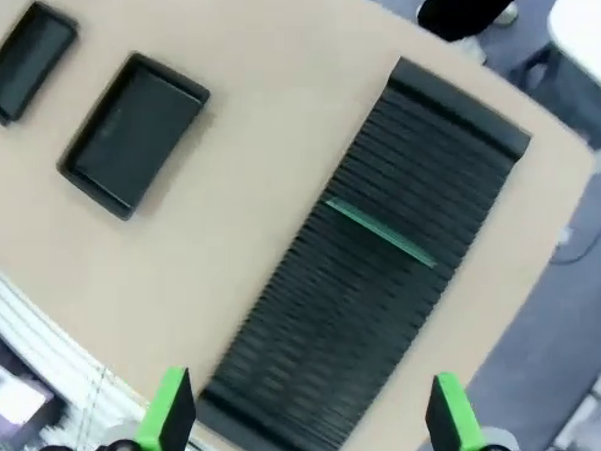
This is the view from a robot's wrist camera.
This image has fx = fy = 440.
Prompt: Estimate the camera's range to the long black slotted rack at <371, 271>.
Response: Approx. 48.2 cm

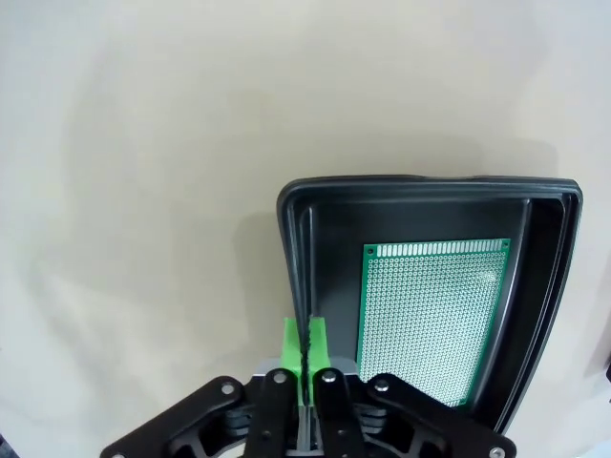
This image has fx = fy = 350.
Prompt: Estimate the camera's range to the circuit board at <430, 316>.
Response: Approx. 16.6 cm

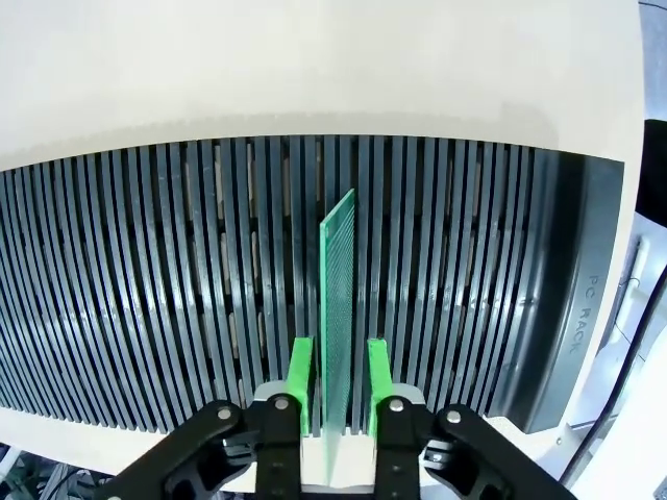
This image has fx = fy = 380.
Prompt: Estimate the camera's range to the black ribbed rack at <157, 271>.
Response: Approx. 17.6 cm

